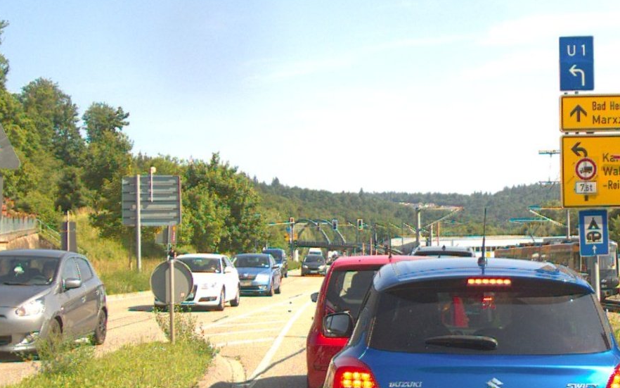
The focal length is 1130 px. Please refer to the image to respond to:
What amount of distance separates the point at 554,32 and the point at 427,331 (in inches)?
519

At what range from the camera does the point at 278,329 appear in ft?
73.1

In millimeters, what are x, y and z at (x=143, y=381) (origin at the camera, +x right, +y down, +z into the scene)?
(-1645, 1775, 11351)

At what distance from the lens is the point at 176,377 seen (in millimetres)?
11826

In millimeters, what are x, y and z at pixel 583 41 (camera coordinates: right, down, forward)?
(4685, -2475, 19262)

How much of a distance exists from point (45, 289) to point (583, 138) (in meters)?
9.06

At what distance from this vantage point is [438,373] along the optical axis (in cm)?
526

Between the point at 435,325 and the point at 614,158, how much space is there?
43.5 feet

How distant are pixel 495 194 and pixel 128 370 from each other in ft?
29.0

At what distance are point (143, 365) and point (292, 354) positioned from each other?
5076mm

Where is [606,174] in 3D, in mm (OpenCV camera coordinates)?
(5026, -327, 18959)

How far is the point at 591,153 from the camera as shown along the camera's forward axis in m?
19.0

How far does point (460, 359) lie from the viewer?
5227 mm

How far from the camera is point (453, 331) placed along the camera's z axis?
6.50m

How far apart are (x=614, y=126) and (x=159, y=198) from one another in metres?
44.0

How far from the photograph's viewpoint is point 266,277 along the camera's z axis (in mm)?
40081

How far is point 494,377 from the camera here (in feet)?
17.0

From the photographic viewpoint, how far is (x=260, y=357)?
648 inches
